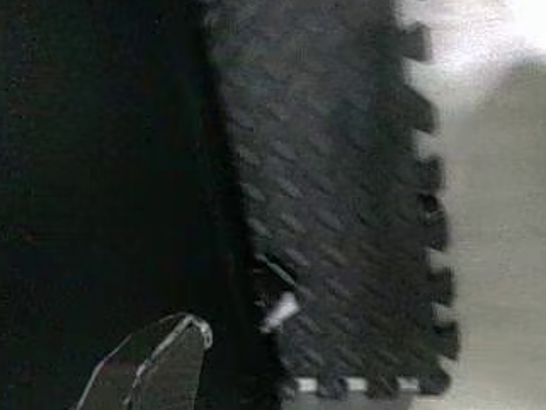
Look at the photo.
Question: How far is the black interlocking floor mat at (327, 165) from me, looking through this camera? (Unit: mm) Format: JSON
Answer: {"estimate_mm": 655}

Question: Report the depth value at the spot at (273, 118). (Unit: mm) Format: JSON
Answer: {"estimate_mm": 660}

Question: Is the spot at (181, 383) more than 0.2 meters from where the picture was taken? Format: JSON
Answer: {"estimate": false}

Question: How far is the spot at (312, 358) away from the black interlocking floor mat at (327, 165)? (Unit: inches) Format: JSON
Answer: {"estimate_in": 8.4}

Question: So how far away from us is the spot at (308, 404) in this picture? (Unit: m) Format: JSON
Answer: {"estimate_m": 0.784}

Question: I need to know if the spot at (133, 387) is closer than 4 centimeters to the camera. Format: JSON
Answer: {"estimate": false}

